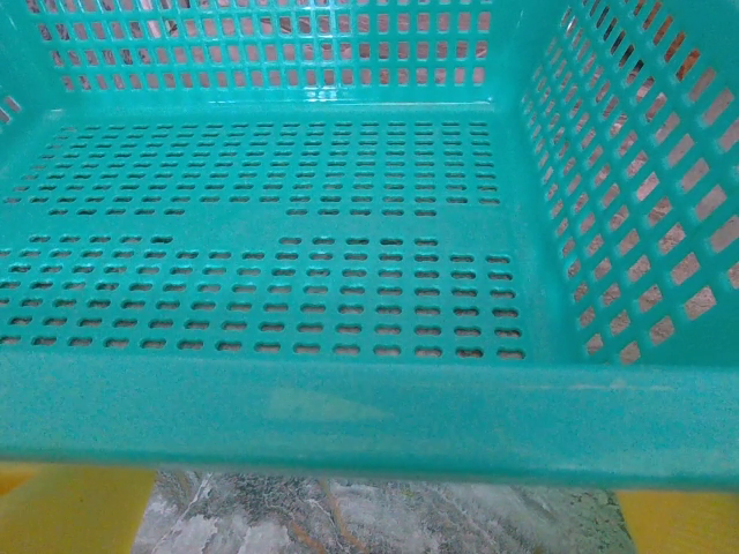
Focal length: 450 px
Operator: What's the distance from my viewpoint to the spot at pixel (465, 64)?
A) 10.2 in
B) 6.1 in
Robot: A
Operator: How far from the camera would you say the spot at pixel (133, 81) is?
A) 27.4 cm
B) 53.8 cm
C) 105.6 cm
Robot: A
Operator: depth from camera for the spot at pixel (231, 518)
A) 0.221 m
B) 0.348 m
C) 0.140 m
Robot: C
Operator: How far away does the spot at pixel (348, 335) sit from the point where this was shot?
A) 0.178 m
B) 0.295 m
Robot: A
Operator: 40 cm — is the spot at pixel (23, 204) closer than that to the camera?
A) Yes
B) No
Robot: A
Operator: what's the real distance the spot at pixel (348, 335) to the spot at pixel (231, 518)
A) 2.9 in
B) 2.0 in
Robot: A
